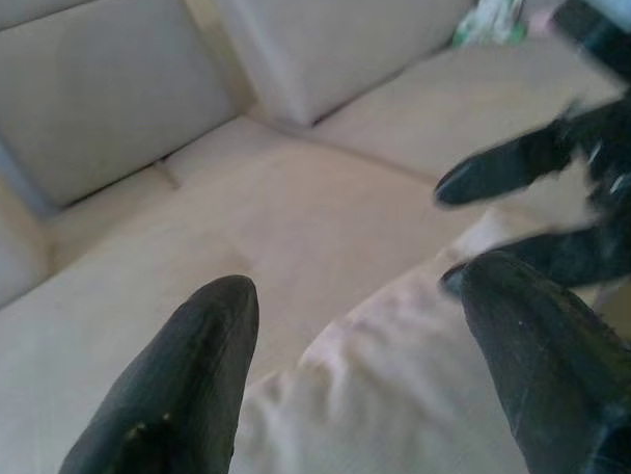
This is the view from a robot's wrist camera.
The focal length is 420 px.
**Question:** From where this photo was taken, how far away is the pillow located at (404, 383)? (Use "missing" if it's out of view.)
**Answer:** Close to 246 millimetres.

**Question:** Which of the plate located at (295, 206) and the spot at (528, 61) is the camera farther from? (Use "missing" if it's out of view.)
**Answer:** missing

**Question:** camera to the spot at (328, 370) distance pls
**Answer:** Roughly 261 millimetres.

